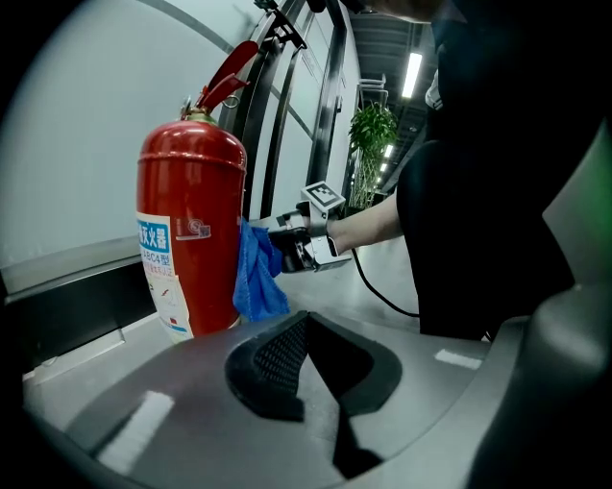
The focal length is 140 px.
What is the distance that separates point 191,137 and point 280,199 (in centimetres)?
76.0

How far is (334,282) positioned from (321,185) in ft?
1.621

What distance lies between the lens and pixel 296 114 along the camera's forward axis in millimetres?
695

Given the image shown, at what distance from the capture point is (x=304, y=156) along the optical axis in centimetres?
93.0

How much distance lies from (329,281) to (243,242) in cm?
54.7

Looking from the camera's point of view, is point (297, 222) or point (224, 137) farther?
point (297, 222)

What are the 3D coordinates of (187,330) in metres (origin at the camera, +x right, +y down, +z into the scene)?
(-0.141, 0.104, 0.129)

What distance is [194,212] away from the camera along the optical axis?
10.9 centimetres

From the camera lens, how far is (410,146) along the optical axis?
12.568 ft

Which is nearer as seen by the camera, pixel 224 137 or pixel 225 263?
pixel 224 137

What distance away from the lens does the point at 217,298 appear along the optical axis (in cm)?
15.0

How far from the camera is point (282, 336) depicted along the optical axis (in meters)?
0.075

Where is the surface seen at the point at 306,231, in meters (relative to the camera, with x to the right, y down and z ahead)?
(0.000, -0.023, 0.242)

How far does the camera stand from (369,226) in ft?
0.862

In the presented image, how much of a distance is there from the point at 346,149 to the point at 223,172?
7.193 feet

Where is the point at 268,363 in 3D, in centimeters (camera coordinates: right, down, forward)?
(-2.0, 6.2, 6.2)

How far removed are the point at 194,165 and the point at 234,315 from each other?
191mm

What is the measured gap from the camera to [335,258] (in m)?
0.226

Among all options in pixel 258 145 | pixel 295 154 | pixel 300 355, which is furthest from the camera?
pixel 295 154

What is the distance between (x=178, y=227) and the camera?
0.102 meters

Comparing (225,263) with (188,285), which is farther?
(225,263)

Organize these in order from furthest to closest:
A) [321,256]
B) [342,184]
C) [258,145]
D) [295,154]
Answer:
[342,184] → [295,154] → [258,145] → [321,256]

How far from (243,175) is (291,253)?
0.157 meters
